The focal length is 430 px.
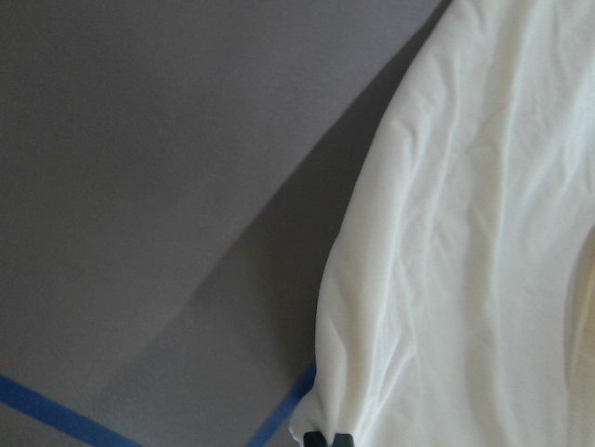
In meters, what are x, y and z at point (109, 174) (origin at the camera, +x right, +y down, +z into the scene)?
(-0.074, -0.020, 0.171)

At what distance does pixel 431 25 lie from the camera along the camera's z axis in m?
0.224

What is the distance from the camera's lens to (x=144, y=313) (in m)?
0.183

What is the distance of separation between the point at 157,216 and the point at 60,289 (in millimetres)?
46

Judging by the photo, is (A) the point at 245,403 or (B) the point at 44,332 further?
(A) the point at 245,403

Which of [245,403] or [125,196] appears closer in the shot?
[125,196]

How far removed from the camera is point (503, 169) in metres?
0.254

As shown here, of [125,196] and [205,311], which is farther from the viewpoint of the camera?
[205,311]

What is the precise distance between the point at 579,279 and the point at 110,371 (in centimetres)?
30.9

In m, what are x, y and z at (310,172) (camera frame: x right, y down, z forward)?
(0.006, -0.026, 0.208)

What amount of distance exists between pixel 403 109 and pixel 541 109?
0.354 ft

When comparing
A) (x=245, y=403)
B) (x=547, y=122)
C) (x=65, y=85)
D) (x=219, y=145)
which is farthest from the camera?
(x=547, y=122)

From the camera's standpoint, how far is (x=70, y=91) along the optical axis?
0.530ft

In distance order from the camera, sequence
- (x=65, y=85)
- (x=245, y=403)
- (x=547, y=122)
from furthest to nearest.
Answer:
(x=547, y=122), (x=245, y=403), (x=65, y=85)

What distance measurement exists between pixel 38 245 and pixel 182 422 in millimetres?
100

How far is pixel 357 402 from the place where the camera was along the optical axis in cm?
16.5

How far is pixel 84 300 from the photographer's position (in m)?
0.173

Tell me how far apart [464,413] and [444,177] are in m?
0.149

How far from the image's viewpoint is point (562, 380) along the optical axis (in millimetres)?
316

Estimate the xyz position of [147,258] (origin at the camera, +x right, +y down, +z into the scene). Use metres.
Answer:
(-0.063, 0.013, 0.181)

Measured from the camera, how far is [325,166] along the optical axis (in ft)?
0.690

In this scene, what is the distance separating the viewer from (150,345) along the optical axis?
186 mm

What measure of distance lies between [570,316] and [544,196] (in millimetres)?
98
